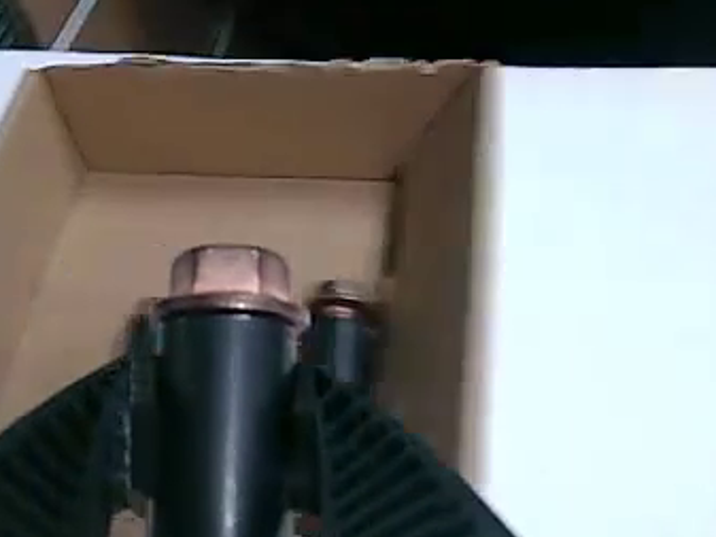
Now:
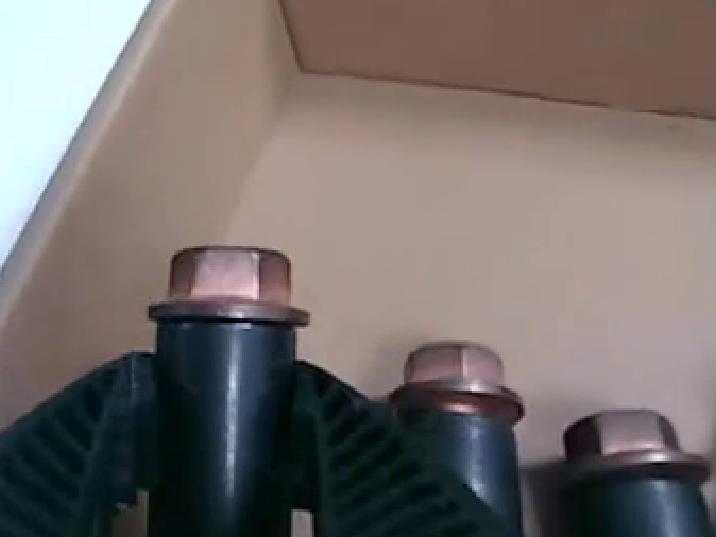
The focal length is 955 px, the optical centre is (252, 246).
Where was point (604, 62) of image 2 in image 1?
[249, 156]
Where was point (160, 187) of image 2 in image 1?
[1, 243]
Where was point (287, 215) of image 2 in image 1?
[84, 258]
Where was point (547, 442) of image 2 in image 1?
hidden
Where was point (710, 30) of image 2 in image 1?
[293, 135]
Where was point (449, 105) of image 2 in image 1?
[176, 187]
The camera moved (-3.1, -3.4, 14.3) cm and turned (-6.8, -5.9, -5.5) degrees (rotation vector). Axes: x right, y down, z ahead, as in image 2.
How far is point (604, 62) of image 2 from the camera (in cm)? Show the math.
In image 1: (249, 156)
Lens distortion: small
With the camera's turn undone = (249, 156) rotated by (6.8, 5.9, 5.5) degrees = (363, 44)
Parallax in x = 363 - 604 = -241 px
Pixels from centre = 363 - 252 = 111 px
Depth = (focal length * move right - pixels from centre * move ahead) / parallax = (955 * (-3.1) - 111 * 14.3) / (-241) = (-2960.5 - 1587.3) / (-241) = -4547.8 / (-241) = 18.9 cm
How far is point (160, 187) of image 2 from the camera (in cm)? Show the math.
In image 1: (1, 243)
Lens distortion: small
With the camera's turn undone = (1, 243) rotated by (6.8, 5.9, 5.5) degrees = (109, 111)
Parallax in y = 111 - 187 = -76 px
Pixels from centre = 111 - 246 = -135 px
Depth = (focal length * move down - pixels from centre * move ahead) / parallax = (955 * (-3.4) - (-135) * 14.3) / (-76) = (-3247 - (-1930.5)) / (-76) = -1316.5 / (-76) = 17.3 cm
